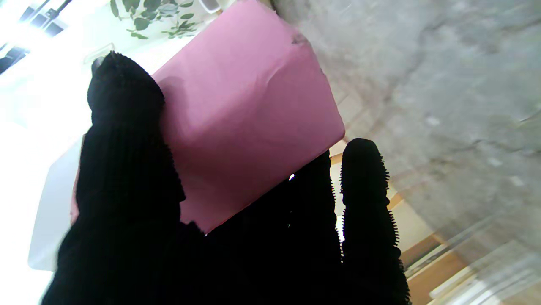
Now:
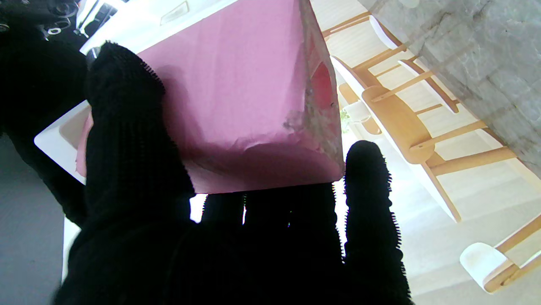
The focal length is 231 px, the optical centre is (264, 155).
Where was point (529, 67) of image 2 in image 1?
[335, 93]
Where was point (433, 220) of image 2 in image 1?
hidden
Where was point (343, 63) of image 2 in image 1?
hidden
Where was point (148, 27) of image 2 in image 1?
[71, 65]
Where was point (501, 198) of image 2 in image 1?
hidden
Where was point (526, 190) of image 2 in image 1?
hidden
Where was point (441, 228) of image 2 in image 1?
hidden
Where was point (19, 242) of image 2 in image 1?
out of view
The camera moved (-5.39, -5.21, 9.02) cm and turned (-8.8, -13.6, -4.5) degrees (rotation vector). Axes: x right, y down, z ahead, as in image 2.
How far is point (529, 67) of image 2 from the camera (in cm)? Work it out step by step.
Same point in image 1: (335, 93)
Lens distortion: too large to triangulate
Depth: about 21.4 cm
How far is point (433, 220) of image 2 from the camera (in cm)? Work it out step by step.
Same point in image 1: hidden, so can't triangulate
Depth: about 32.1 cm
